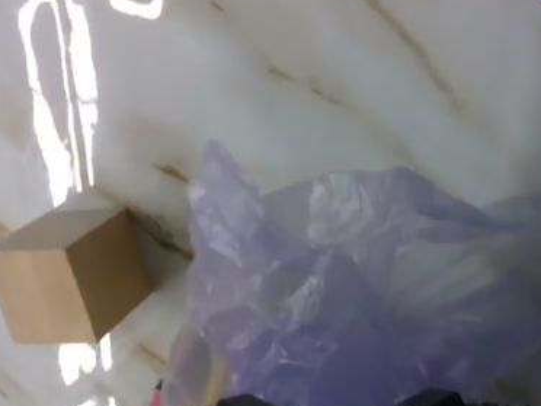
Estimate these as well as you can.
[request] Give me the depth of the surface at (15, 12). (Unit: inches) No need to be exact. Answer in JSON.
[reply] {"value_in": 15}
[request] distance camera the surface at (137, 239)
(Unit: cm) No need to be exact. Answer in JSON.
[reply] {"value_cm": 42}
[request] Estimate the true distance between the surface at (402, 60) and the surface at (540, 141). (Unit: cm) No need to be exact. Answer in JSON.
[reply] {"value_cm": 8}
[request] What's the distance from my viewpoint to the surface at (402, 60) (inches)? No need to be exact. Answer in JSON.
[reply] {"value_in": 13}
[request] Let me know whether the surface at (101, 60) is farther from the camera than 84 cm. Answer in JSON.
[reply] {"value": false}
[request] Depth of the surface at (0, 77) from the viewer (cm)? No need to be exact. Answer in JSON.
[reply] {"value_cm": 41}
